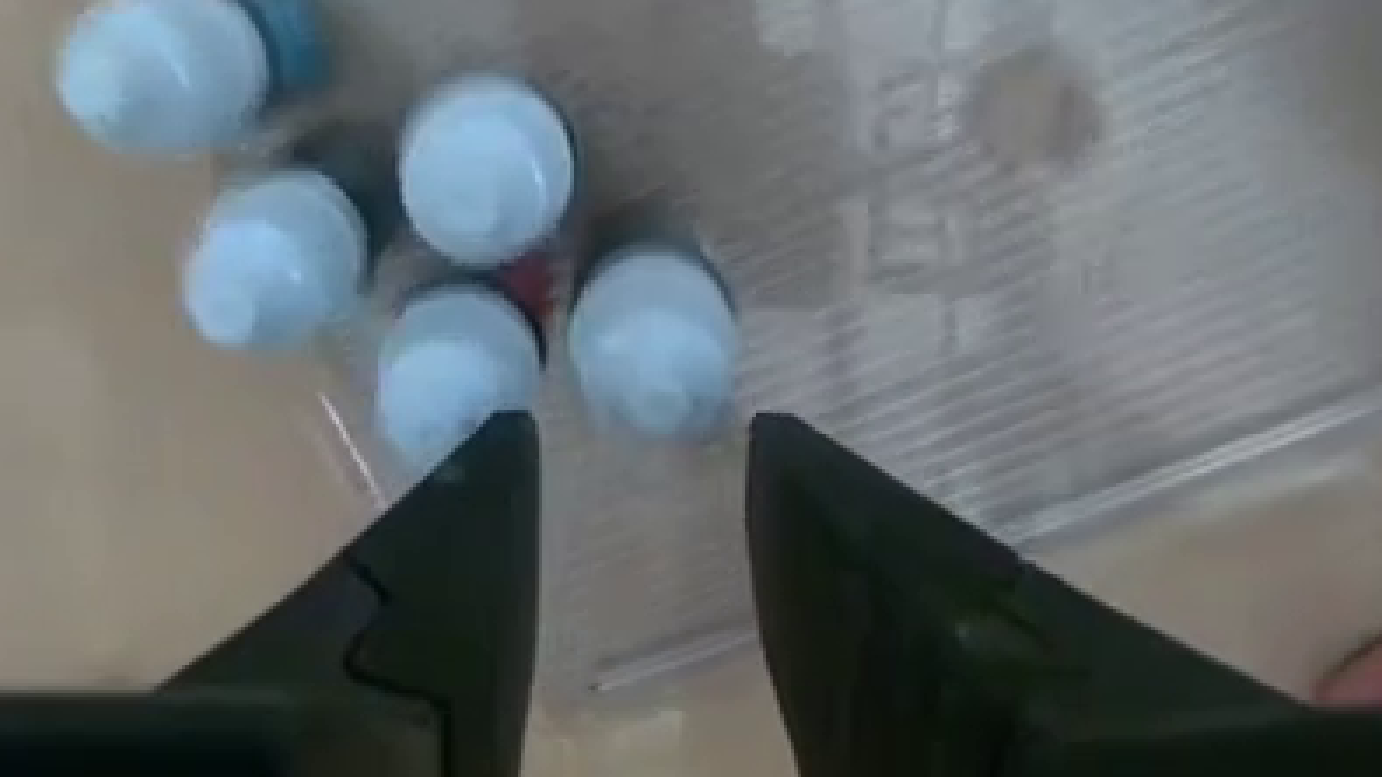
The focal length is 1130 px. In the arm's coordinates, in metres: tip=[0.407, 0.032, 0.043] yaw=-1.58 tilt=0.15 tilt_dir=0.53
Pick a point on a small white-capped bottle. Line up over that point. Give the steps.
Small white-capped bottle: at (652, 337)
Spot straight below the gripper: (633, 357)
Offset right in the picture ~ 0.002 m
Offset up in the picture ~ 0.014 m
Picture right, in the arm's axes = (cos(yaw), sin(yaw)) = (cos(-1.58), sin(-1.58)) = (-0.009, -1.000)
Picture up, in the arm's axes = (-sin(yaw), cos(yaw)) = (1.000, -0.009)
Move = offset right * picture right + offset up * picture up = 0.002 * (-0.009, -1.000) + 0.014 * (1.000, -0.009) = (0.014, -0.002) m
Goal = tip + move = (0.407, 0.032) + (0.014, -0.002) = (0.421, 0.030) m
Distance to move = sqrt(0.014**2 + (-0.002)**2) = 0.014 m
Lined up before moving (within 0.02 m)? 0.014 < 0.02, so yes
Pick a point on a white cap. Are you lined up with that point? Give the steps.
White cap: at (488, 166)
Spot straight below the gripper: (633, 357)
Offset right in the picture ~ -0.015 m
Offset up in the picture ~ 0.031 m
Picture right, in the arm's axes = (cos(yaw), sin(yaw)) = (cos(-1.58), sin(-1.58)) = (-0.009, -1.000)
Picture up, in the arm's axes = (-sin(yaw), cos(yaw)) = (1.000, -0.009)
Move = offset right * picture right + offset up * picture up = -0.015 * (-0.009, -1.000) + 0.031 * (1.000, -0.009) = (0.031, 0.015) m
Goal = tip + move = (0.407, 0.032) + (0.031, 0.015) = (0.438, 0.047) m
Distance to move = sqrt(0.031**2 + 0.015**2) = 0.034 m
Lined up (within 0.02 m)? 0.034 >= 0.02, so no
